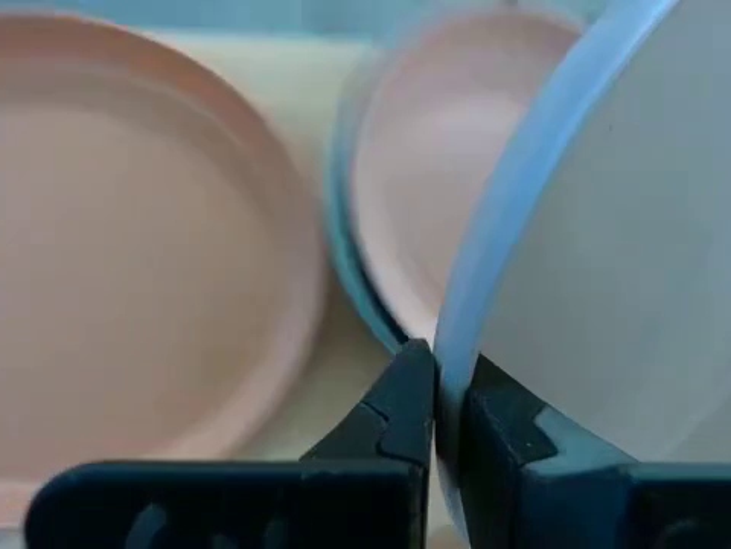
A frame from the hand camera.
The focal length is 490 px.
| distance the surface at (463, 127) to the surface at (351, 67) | 6.8 centimeters |
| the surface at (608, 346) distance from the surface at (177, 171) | 18.5 centimeters |
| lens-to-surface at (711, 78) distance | 10.3 centimeters |
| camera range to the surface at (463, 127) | 25.3 centimeters |
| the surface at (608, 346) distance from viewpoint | 12.9 centimeters |
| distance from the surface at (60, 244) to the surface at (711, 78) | 22.0 centimeters |
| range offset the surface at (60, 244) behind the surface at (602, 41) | 12.8 centimeters |
